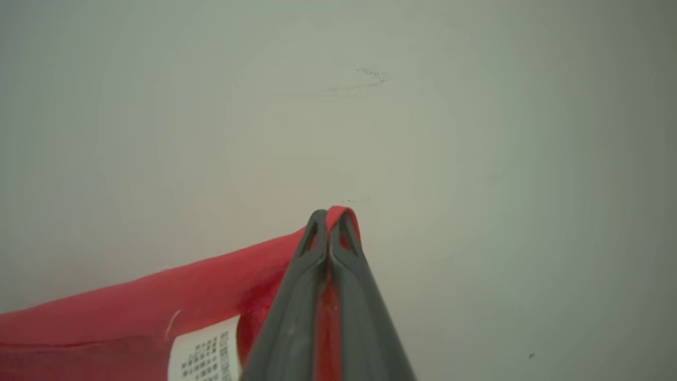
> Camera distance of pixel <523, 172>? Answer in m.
About 0.260 meters from the camera.
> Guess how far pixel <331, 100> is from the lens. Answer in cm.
It's 26.7 centimeters away.
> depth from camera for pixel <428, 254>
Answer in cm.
Roughly 25.8 centimeters.
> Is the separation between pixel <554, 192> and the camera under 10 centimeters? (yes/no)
No.
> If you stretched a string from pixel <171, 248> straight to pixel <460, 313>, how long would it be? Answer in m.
It comes to 0.336 meters.
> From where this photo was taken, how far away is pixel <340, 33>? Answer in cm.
About 26.9 centimeters.
